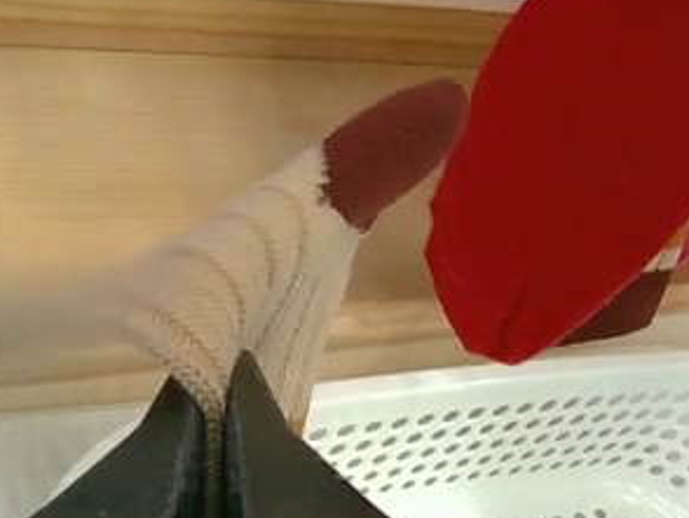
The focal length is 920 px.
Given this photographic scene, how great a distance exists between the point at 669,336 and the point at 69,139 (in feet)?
1.081

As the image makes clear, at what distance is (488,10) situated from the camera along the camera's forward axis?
0.586 metres

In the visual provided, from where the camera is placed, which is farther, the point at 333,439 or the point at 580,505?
the point at 580,505

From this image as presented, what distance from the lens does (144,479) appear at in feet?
0.300

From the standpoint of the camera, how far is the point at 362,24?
558 mm

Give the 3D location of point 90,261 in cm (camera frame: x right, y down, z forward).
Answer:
(-12.0, 0.1, 42.3)

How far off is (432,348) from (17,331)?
0.186 m

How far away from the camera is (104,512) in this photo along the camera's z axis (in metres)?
0.083

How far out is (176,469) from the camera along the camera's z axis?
94 mm

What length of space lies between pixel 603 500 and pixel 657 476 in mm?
28

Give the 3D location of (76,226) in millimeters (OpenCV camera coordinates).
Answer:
(-130, -16, 432)

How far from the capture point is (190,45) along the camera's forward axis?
0.526 metres

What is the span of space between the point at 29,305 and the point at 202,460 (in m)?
0.320

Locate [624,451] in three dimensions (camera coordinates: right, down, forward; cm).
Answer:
(12.8, 8.9, 44.3)

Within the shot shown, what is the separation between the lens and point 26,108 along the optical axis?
0.462 meters

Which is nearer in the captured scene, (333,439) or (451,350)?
(333,439)

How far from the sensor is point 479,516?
1.374 ft

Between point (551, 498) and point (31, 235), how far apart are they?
0.271m

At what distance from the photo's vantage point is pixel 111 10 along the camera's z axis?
487 millimetres

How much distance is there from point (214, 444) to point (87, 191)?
361 millimetres
